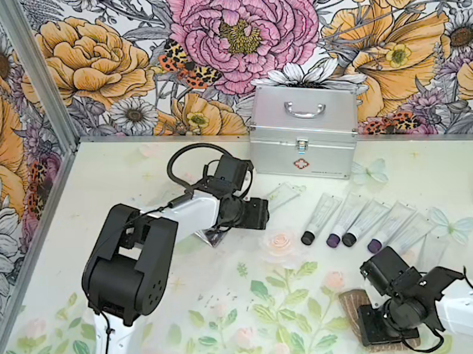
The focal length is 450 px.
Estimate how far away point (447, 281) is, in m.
0.632
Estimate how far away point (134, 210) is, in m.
0.612
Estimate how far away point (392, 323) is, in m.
0.738
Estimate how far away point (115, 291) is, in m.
0.582
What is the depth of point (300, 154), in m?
1.091
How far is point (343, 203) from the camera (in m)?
1.100
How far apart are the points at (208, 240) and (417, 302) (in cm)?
52.5
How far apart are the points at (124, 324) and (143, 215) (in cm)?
14.2
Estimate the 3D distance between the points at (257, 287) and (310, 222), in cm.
19.6
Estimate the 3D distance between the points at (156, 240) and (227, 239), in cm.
45.9
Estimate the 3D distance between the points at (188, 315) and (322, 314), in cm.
27.0
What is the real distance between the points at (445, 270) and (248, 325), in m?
0.418
